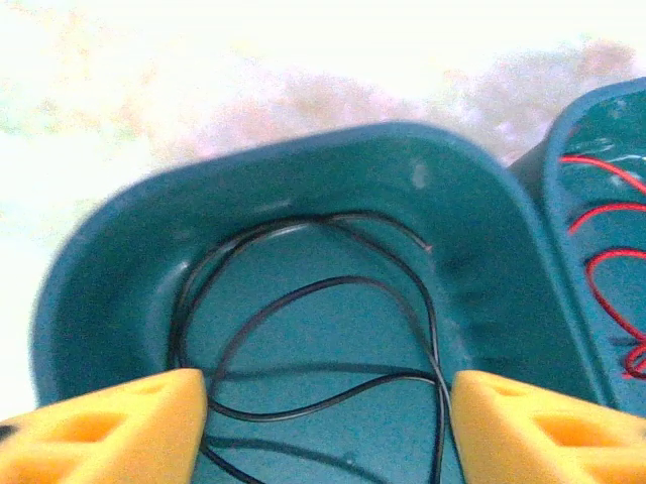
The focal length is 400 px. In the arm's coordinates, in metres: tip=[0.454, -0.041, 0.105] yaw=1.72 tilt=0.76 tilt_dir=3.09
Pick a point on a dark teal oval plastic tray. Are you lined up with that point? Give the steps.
Dark teal oval plastic tray: at (303, 151)
Spot straight below the gripper: (292, 351)
Offset right in the image: about -0.005 m, after correcting for the viewing angle (in raw pixels, the point is right of the landing spot)
Offset up in the image: about 0.065 m
Image right, in the arm's axes = (cos(yaw), sin(yaw)) = (cos(1.72), sin(1.72)) = (-0.149, 0.989)
Image up, in the arm's axes = (-sin(yaw), cos(yaw)) = (-0.989, -0.149)
Move = offset right * image right + offset up * image up = -0.005 * (-0.149, 0.989) + 0.065 * (-0.989, -0.149) = (-0.064, -0.015) m
Target = tip + move = (0.454, -0.041) + (-0.064, -0.015) = (0.390, -0.056) m
Distance to move = sqrt((-0.064)^2 + (-0.015)^2) = 0.066 m
Lined up (within 0.02 m)? 0.066 >= 0.02, so no
